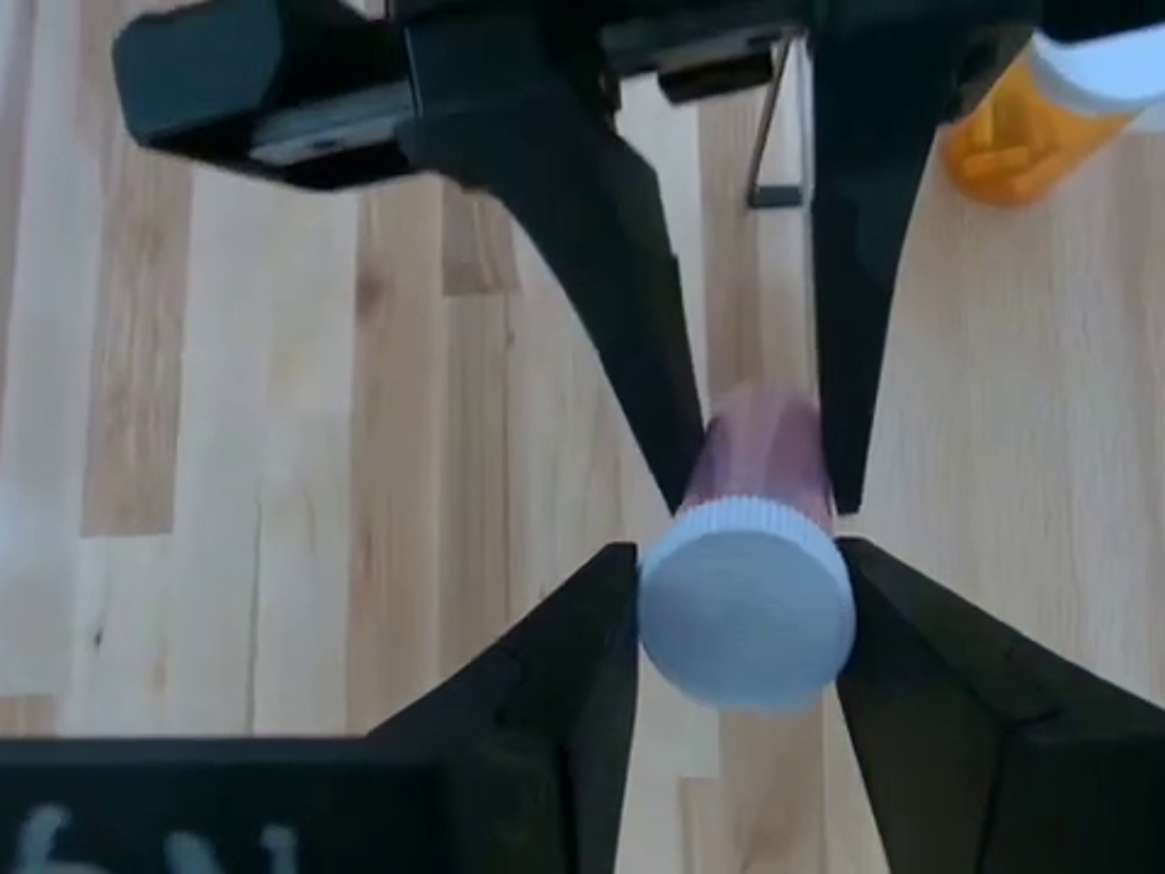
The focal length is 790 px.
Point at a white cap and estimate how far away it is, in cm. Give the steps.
Location: (743, 574)
Edge pixels: (639, 604), (853, 604)
Span in pixels = 853 − 639 = 214 px
Real span ≈ 2.5 cm
Distance from the camera = focal length × real span / span in pixels = 790 × 2.5 / 214 = 9.2 cm
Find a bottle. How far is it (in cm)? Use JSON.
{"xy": [1071, 93], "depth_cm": 17.7}
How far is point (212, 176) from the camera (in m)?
0.401
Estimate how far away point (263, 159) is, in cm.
13.7
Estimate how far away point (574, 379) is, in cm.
38.4
